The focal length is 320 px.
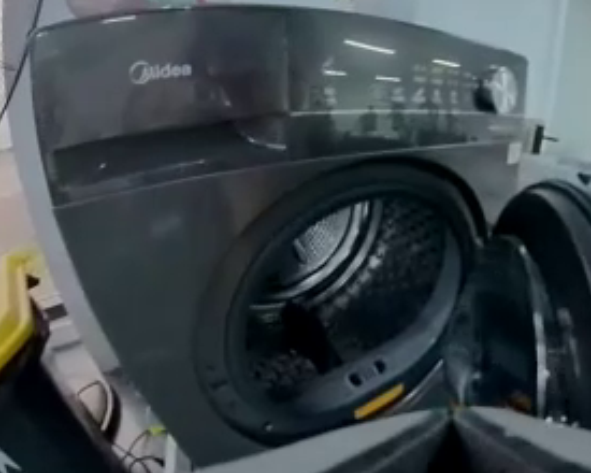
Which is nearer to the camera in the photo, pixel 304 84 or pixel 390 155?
pixel 304 84

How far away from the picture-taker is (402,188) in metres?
0.365

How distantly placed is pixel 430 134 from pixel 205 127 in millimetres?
235

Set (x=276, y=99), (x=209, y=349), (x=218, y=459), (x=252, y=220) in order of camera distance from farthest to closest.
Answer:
(x=218, y=459) → (x=209, y=349) → (x=252, y=220) → (x=276, y=99)

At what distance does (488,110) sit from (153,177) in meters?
0.387

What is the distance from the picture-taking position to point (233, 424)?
405 millimetres

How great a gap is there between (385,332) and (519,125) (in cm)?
45.4

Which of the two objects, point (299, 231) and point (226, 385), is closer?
point (299, 231)

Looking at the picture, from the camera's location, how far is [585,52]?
1.552 m

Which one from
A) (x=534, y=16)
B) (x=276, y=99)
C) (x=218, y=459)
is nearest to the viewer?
(x=276, y=99)

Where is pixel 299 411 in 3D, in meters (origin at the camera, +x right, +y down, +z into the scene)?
(-0.008, 0.262, 0.471)

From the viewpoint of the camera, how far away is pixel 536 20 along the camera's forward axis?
46.88 inches

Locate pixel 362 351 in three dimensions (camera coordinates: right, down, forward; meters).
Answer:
(0.113, 0.214, 0.578)

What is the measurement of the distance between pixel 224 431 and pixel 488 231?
48.4 centimetres

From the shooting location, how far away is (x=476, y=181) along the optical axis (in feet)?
1.320

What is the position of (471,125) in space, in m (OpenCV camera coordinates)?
(0.213, -0.148, 0.359)

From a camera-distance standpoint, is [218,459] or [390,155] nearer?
[390,155]

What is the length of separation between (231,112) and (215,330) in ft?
0.700

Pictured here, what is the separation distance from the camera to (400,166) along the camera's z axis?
34.7 centimetres

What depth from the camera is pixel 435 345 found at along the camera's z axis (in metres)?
0.532

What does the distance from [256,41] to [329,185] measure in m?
0.147

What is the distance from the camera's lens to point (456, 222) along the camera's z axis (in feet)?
1.408

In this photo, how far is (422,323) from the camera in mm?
560
